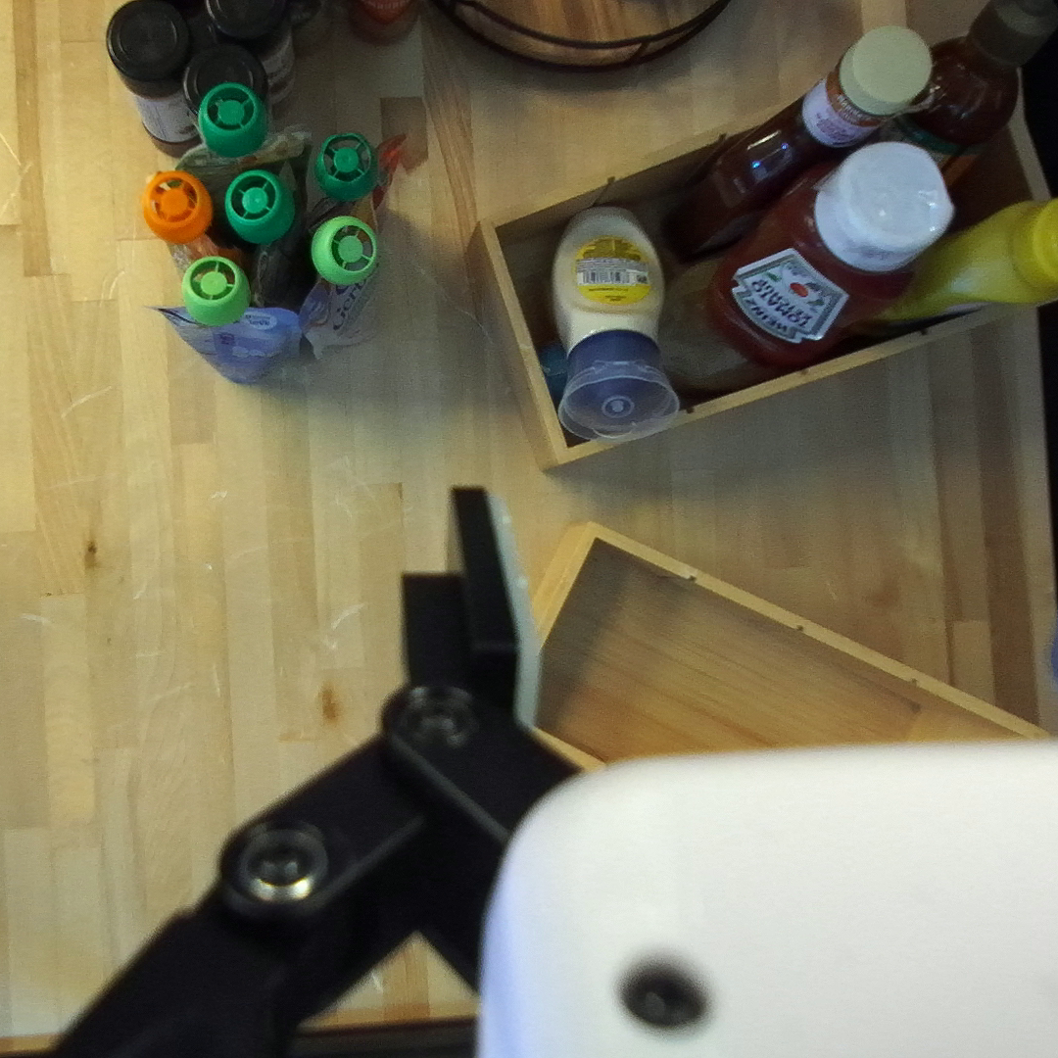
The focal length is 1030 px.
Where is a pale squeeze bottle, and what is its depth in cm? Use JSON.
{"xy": [607, 283], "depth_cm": 57.1}
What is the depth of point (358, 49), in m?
0.644
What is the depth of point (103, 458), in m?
0.633
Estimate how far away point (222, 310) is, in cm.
48.8
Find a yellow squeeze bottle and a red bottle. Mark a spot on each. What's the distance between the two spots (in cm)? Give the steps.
Yellow squeeze bottle: pixel (1012, 254), depth ~ 47.6 cm
Red bottle: pixel (786, 294), depth ~ 52.0 cm
Gap in the image plane ~ 8.7 cm
Depth gap = 52.0 - 47.6 = 4.4 cm
Straight-line distance = sqrt(gap in the image plane**2 + depth gap**2) = sqrt(8.7**2 + 4.4**2) = 9.7 cm
